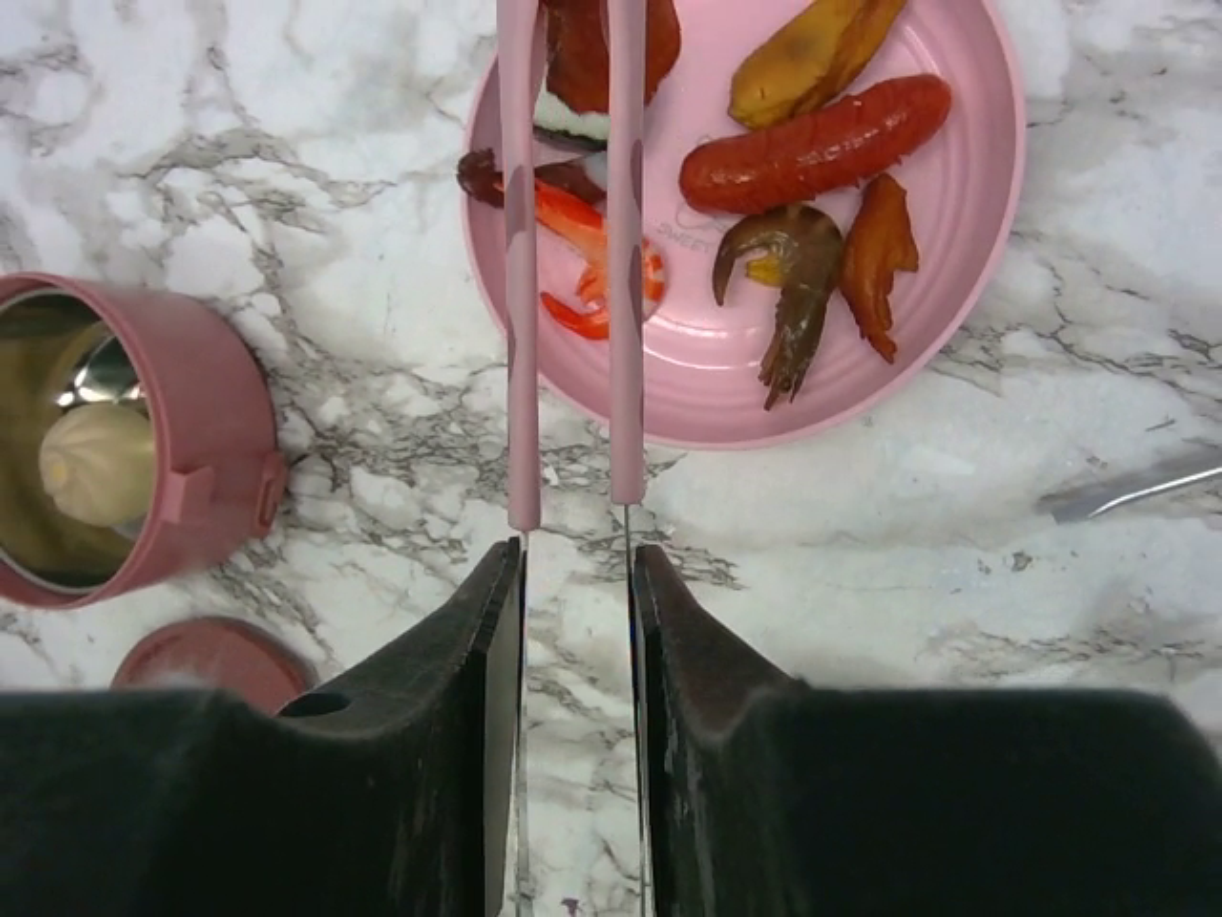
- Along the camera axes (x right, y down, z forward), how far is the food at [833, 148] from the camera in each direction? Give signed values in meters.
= (0.074, -0.108, 0.254)
